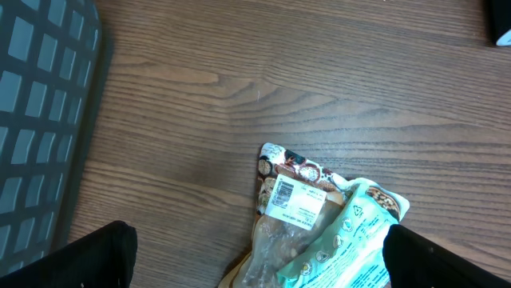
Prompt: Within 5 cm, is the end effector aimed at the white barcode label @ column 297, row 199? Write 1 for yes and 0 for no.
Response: 0

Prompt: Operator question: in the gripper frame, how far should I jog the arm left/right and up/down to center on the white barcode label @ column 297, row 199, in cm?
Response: 3.8 cm right and 7.9 cm down

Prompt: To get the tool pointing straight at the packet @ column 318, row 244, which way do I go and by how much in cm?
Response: 5.5 cm right and 11.0 cm down

